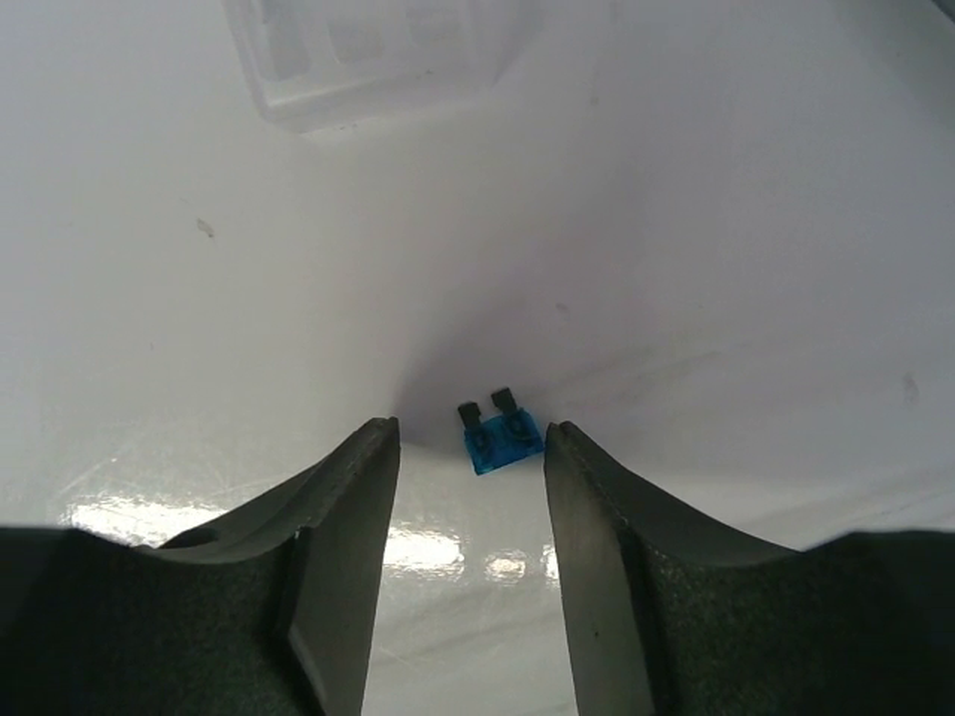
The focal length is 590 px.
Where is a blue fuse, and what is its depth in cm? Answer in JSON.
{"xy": [499, 440], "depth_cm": 15.1}
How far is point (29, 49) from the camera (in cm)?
13.3
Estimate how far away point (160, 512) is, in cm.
16.2
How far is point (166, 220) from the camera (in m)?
0.14
